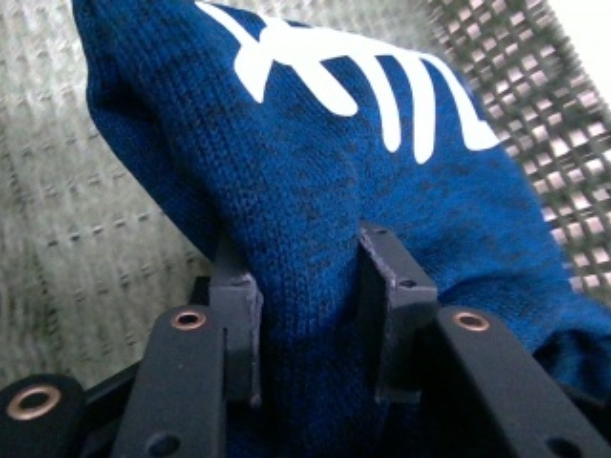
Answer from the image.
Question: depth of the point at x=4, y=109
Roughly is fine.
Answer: Approximately 19 cm

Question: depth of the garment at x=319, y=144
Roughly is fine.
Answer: Approximately 9 cm

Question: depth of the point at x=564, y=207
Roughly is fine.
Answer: Approximately 23 cm

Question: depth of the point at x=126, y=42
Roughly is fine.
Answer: Approximately 8 cm

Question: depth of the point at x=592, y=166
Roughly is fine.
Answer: Approximately 21 cm

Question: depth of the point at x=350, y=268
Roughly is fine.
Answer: Approximately 9 cm

